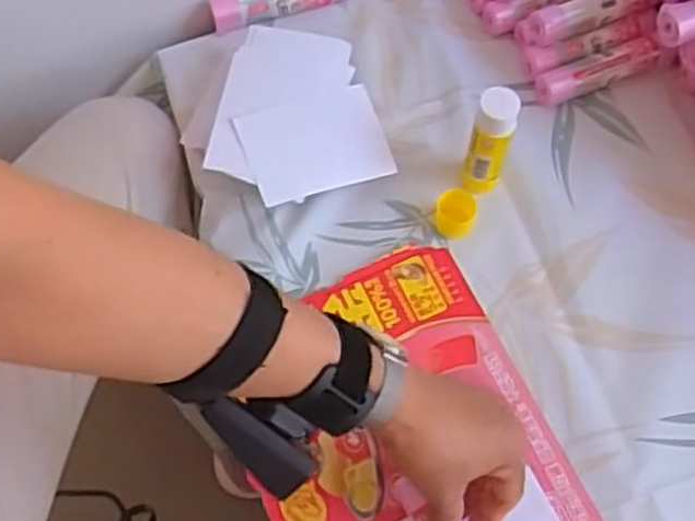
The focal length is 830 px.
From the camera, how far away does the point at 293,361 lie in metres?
0.394

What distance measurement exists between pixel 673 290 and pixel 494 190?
0.505ft

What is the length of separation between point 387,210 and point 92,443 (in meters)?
0.537

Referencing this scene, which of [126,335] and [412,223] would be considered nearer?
[126,335]

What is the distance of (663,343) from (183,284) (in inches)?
15.61

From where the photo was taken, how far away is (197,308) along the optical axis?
358 mm

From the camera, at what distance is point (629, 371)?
59.5 cm

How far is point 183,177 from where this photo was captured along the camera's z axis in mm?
658

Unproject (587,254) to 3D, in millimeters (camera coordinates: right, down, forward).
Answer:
(183, -5, 631)

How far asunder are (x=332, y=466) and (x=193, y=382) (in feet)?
0.675

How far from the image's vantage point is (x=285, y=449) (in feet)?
1.421

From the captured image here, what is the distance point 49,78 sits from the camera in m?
0.682

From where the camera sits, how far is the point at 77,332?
1.124 ft

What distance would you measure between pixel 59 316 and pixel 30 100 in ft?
1.372

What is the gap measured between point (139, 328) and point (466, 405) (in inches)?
7.85

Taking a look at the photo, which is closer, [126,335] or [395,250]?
[126,335]

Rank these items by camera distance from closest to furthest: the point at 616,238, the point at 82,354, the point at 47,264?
the point at 47,264 → the point at 82,354 → the point at 616,238

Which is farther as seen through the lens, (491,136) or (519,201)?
(519,201)

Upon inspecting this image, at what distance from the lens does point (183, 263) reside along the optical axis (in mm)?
355

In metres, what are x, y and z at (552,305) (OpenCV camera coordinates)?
(0.153, 0.034, 0.618)

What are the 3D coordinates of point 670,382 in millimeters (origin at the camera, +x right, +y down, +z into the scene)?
(231, 87, 591)

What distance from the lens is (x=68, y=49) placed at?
2.189ft

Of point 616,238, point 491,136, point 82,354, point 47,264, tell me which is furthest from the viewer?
point 616,238
